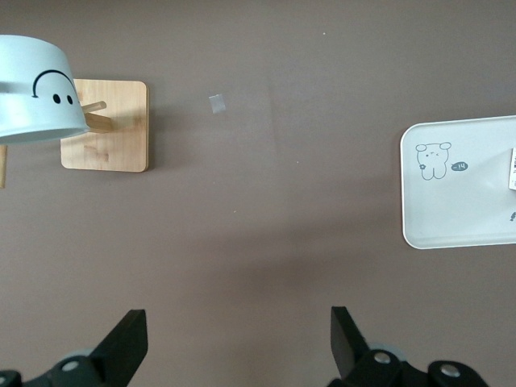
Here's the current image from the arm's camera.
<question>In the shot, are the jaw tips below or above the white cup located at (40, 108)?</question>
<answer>Below</answer>
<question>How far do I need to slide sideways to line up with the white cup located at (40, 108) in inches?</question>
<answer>7.7 in left</answer>
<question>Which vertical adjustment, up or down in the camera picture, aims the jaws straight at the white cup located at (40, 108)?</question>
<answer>Up</answer>
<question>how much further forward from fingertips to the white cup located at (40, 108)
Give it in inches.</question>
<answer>Approx. 5.4 in</answer>
